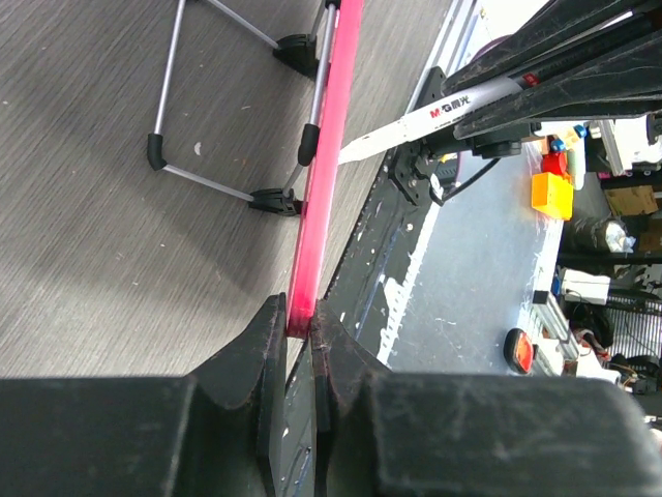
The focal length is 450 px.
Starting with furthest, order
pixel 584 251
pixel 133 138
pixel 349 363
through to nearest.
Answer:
pixel 584 251, pixel 133 138, pixel 349 363

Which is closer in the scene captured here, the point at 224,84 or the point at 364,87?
the point at 224,84

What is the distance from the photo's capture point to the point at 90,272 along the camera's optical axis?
288 millimetres

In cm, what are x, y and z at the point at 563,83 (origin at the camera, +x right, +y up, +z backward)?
(7.5, 5.4, -15.0)

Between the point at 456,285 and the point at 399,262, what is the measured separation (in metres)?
0.15

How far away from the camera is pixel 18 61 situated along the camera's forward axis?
259 mm

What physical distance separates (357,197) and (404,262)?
0.378 feet

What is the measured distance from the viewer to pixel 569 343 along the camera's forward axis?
982 mm

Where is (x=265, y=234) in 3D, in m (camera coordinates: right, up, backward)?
(-0.060, 0.013, -0.401)

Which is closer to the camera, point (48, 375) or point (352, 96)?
point (48, 375)

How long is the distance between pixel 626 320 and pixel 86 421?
14.132ft

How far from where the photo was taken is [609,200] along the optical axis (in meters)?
5.32

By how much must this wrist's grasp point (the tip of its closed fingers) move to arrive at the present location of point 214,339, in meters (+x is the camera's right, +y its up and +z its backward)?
(-0.083, -0.055, -0.210)

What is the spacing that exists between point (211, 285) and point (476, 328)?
1.580 ft

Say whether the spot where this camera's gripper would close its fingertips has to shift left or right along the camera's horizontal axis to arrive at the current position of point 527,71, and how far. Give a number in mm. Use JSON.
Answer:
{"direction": "right", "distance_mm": 82}

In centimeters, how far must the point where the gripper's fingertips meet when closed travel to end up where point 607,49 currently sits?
13.6

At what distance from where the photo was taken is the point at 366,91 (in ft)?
1.70

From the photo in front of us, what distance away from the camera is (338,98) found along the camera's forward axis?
0.415ft

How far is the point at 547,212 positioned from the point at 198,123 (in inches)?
30.73

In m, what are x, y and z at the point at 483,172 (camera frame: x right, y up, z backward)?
(0.207, 0.104, -0.623)

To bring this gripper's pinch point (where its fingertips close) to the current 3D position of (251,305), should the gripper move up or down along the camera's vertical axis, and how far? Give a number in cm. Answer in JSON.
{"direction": "down", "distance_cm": 3.1}

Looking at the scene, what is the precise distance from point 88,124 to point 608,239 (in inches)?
136.88

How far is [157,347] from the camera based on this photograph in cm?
32.2

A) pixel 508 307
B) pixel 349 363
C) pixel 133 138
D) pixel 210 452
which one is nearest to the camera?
pixel 210 452

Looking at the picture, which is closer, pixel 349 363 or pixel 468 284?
pixel 349 363

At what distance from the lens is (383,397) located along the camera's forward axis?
0.110 ft

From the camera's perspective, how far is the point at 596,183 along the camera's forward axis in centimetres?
492.0
